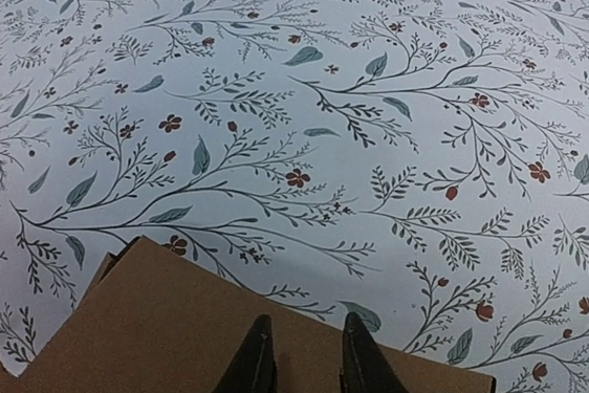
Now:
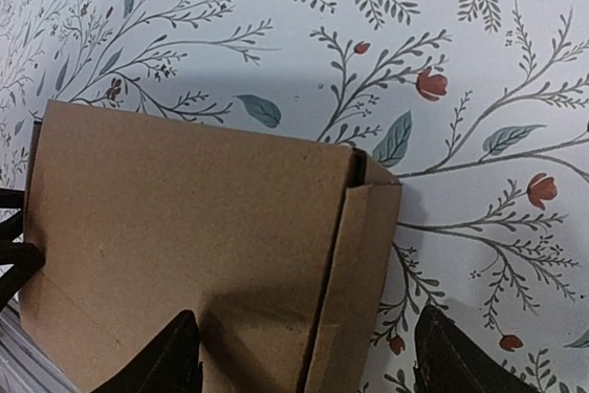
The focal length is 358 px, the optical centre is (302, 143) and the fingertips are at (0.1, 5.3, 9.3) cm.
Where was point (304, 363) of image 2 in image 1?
out of view
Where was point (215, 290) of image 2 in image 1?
out of view
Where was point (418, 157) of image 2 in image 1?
[475, 356]
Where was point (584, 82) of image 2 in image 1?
[562, 309]
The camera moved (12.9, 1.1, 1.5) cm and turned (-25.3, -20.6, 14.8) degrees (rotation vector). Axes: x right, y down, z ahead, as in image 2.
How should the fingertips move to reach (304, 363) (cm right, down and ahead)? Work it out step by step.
In image 1: out of view, so can't triangulate
Depth by eye ≈ 8.0 cm
Right of the camera ≈ 0.1 cm
Down from the camera ≈ 5.6 cm
From the fingertips = (right, down, depth) − fingertips = (0.1, 5.6, 8.0) − (0.1, 5.3, 9.3) = (0.0, 0.3, -1.3) cm
Would closing now pinch that exact spot? yes
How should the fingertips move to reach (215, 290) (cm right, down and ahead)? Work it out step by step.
In image 1: out of view, so can't triangulate
Depth by eye ≈ 9.5 cm
Right of the camera ≈ -2.5 cm
Down from the camera ≈ 4.3 cm
From the fingertips = (right, down, depth) − fingertips = (-2.5, 4.3, 9.5) − (0.1, 5.3, 9.3) = (-2.6, -1.0, 0.2) cm
Would closing now pinch that exact spot? maybe
